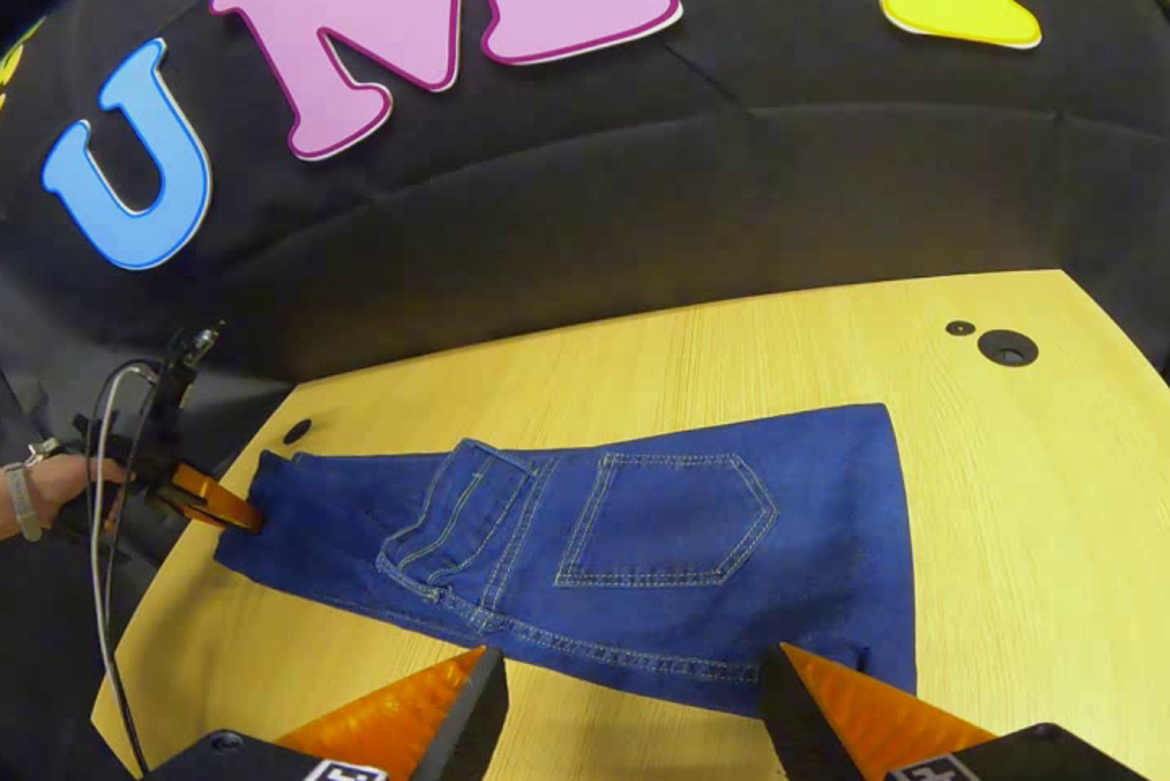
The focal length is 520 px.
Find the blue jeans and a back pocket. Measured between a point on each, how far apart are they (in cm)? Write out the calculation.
Blue jeans: at (636, 559), depth ≈ 32.1 cm
Back pocket: at (680, 510), depth ≈ 34.0 cm
Difference across the image ≈ 4.4 cm
Depth difference = 34.0 - 32.1 = 1.9 cm
Total distance = √(difference across the image² + depth difference²) = √(4.4² + 1.9²) = 4.8 cm
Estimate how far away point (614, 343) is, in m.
0.529
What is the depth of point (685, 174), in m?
0.397
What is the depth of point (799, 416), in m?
0.370
